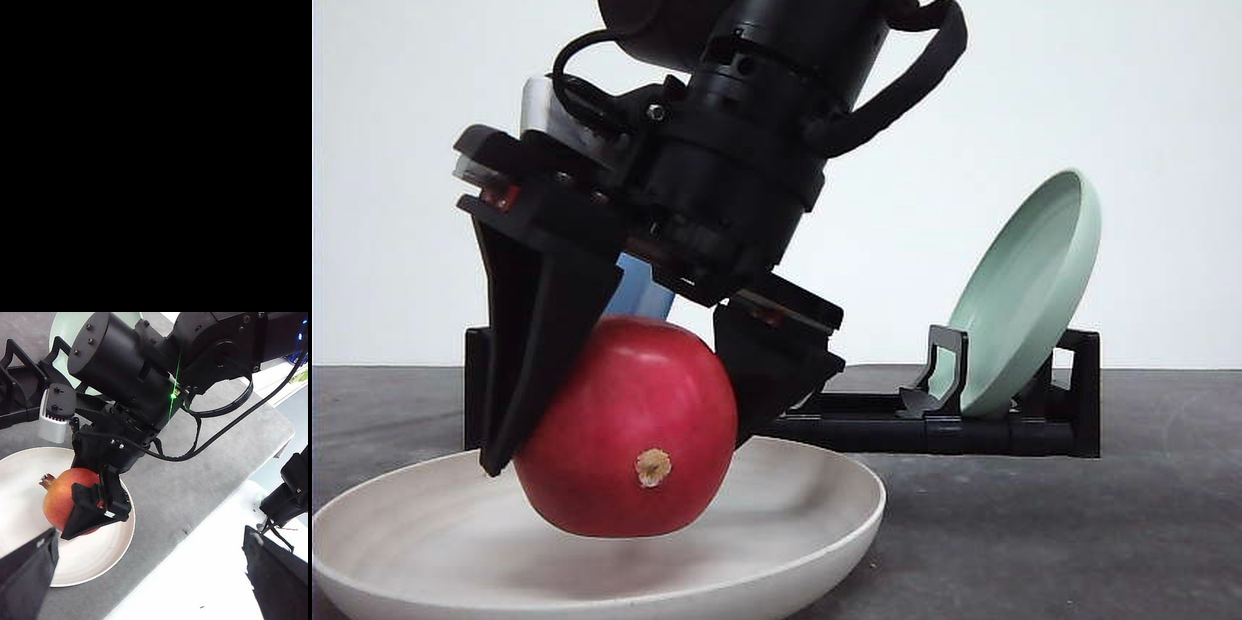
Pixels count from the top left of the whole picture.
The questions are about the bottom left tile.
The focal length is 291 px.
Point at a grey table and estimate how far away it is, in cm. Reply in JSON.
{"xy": [194, 486], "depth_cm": 54.4}
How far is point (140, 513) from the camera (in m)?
0.454
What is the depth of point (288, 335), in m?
0.231
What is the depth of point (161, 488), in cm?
50.6
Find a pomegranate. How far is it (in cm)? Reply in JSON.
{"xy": [63, 498], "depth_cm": 29.3}
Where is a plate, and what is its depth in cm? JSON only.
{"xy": [2, 505], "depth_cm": 36.6}
